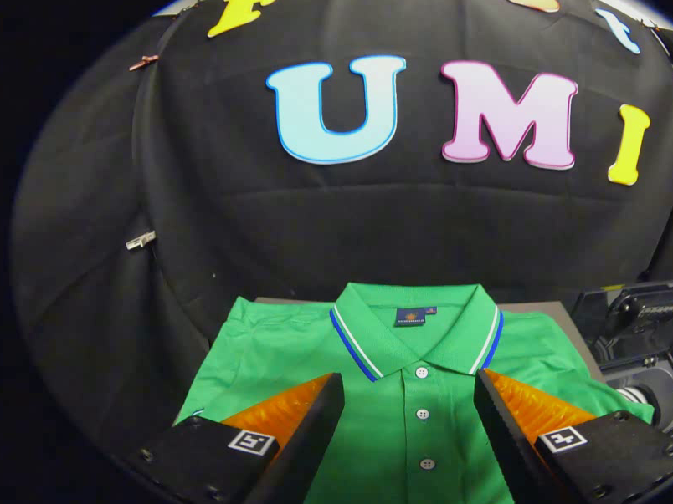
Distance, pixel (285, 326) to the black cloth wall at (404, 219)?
479 mm.

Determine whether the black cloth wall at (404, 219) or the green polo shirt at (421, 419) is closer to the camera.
The green polo shirt.

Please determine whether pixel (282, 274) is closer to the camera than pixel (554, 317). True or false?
False.

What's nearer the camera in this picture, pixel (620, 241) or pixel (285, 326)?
Pixel (285, 326).

